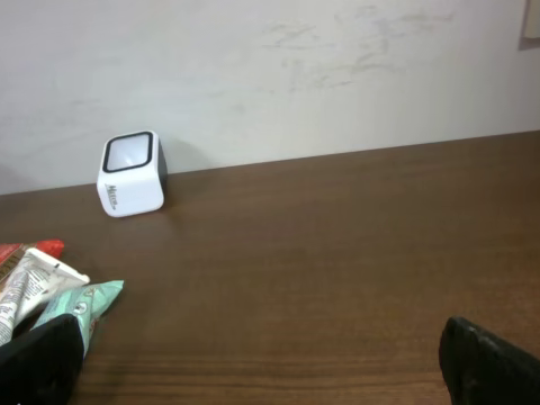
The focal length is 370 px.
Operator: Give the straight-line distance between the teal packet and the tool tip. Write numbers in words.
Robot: Twenty-eight centimetres.
